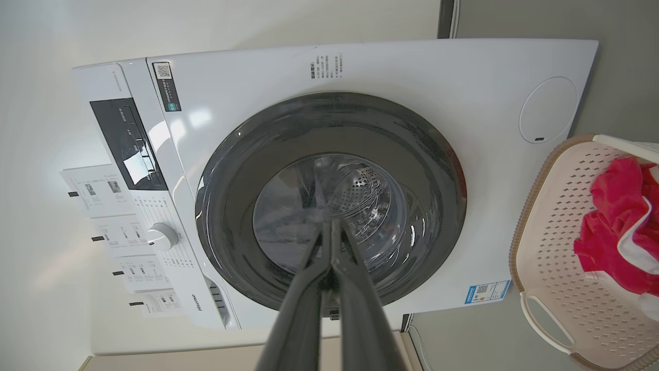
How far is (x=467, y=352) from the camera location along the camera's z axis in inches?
36.86

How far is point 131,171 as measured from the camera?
44.3 centimetres

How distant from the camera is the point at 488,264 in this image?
1.940 ft

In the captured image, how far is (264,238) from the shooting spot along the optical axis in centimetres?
52.0

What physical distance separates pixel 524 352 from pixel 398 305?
0.37 metres

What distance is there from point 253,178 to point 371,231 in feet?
0.92

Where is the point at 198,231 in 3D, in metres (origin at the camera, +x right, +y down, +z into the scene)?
(-0.233, 0.080, 0.452)

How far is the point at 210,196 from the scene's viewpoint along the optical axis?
41.7cm

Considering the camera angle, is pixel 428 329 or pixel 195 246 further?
pixel 428 329

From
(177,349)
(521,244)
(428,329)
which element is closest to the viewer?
(521,244)

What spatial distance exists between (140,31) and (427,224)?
0.77 m

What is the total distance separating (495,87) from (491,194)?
0.21 meters

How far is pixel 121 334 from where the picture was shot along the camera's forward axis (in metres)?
0.96

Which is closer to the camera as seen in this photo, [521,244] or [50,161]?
[521,244]

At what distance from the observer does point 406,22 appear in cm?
62.6

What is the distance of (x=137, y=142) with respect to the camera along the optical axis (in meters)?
0.42

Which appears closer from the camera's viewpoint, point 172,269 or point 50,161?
point 172,269

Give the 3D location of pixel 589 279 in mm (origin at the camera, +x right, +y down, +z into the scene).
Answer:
(466, 165, 430)

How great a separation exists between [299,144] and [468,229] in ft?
1.32

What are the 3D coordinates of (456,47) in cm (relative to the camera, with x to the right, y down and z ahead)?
(19.1, -20.8, 37.1)

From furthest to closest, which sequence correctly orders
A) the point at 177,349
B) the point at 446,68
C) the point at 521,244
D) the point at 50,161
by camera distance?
the point at 177,349
the point at 50,161
the point at 521,244
the point at 446,68

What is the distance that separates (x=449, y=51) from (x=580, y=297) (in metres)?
0.46

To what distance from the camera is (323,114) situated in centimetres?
36.3
